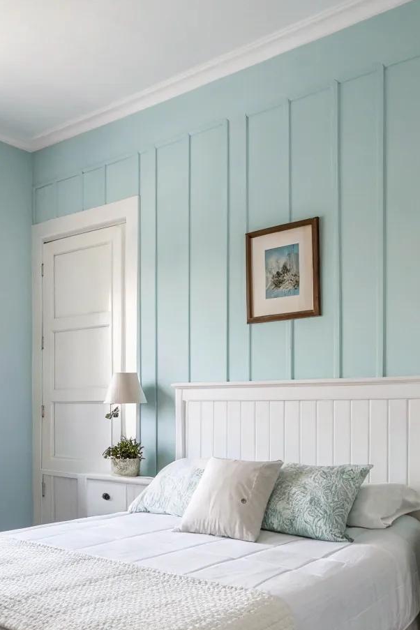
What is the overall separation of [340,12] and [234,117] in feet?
2.32

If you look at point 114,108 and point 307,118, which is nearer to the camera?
point 307,118

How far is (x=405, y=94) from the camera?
302cm

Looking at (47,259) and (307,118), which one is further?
(47,259)

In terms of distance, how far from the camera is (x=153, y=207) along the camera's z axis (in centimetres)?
387

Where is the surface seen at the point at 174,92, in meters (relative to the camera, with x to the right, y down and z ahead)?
(-0.22, -1.31, 3.86)

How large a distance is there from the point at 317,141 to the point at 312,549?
6.63ft

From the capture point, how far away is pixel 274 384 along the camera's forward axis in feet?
10.4

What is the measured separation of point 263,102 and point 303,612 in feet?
8.82

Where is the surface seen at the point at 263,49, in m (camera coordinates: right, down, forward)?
(0.27, -1.38, 3.49)

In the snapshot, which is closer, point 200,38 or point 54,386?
point 200,38

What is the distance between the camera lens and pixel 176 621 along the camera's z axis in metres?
1.40

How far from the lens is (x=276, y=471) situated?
257cm

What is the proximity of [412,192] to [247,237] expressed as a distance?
34.1 inches

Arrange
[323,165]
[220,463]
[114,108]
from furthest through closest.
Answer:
[114,108] → [323,165] → [220,463]

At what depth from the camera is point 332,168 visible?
318 centimetres

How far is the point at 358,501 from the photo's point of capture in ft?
8.23

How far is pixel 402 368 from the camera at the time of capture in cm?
285

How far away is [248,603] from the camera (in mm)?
1551

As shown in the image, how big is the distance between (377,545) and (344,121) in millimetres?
2020

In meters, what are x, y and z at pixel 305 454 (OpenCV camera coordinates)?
(0.48, 0.70, 3.01)

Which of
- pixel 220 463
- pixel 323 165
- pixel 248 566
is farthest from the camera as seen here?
pixel 323 165

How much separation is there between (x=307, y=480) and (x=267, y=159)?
5.74 ft
